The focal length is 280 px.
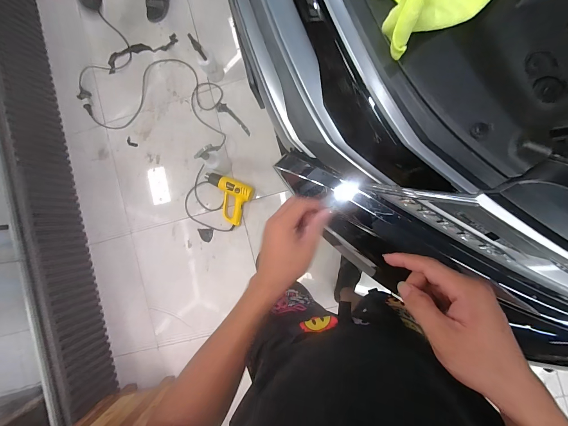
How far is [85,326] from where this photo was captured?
137.0cm

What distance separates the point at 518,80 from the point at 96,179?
5.856ft

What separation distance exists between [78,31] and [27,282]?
1.255 m

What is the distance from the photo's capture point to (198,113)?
1.435 m

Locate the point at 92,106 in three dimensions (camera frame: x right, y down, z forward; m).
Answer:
(-1.016, -0.565, 1.509)

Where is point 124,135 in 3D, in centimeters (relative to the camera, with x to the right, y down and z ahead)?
(-82.5, -39.9, 147.1)

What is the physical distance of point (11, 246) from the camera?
1.251 meters

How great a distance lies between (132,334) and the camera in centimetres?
147.8

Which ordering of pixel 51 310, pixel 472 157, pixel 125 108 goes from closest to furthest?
1. pixel 472 157
2. pixel 51 310
3. pixel 125 108

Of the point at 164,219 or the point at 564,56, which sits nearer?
the point at 564,56

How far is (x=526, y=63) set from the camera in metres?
0.333

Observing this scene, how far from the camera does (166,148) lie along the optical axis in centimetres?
146.2

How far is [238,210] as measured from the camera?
1.374 meters

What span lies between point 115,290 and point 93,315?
14.4 centimetres

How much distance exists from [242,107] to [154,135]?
1.583 feet

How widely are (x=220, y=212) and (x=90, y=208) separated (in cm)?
76.4

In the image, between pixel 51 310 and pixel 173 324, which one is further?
pixel 173 324

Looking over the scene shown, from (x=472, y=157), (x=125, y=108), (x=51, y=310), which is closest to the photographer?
(x=472, y=157)

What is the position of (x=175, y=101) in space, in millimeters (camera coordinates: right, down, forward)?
(-551, -569, 1450)

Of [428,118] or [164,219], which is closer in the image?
[428,118]

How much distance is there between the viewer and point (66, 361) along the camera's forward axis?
1.262 metres

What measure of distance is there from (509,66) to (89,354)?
1.786 metres

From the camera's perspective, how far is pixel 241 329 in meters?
0.372
